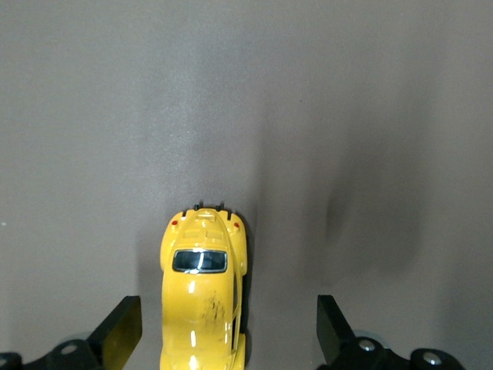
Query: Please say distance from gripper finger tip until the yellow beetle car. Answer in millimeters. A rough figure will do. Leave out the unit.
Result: 38
